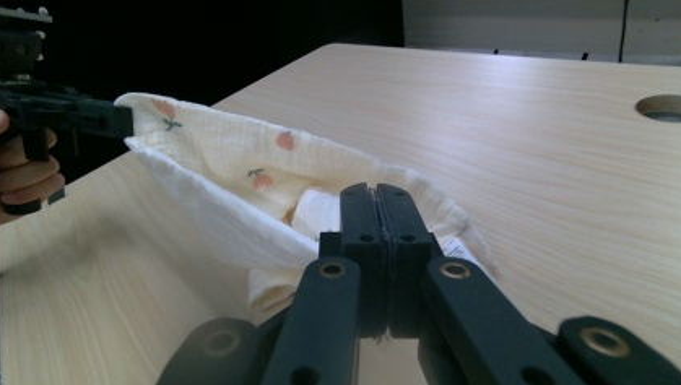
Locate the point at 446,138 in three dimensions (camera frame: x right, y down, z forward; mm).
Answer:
(105, -53, 351)

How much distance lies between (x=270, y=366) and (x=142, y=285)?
0.982 feet

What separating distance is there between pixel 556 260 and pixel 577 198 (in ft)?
0.203

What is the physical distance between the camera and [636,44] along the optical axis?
1161mm

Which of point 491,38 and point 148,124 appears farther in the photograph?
point 491,38

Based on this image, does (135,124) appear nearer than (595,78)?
Yes

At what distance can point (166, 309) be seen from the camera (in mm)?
268

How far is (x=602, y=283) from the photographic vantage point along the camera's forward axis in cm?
20.1

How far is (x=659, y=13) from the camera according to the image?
3.538 feet

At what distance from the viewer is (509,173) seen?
0.291 metres

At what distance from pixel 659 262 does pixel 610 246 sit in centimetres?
2.3

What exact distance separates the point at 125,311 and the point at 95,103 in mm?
161

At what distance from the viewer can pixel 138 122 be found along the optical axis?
0.253m

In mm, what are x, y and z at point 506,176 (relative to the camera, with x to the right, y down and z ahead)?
(136, -13, 289)

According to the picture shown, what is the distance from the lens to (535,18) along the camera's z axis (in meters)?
1.316

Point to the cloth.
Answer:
[241, 174]

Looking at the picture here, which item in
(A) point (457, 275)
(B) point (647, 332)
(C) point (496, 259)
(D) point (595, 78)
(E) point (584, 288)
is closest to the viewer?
(A) point (457, 275)

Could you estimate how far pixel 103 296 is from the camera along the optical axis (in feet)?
0.975
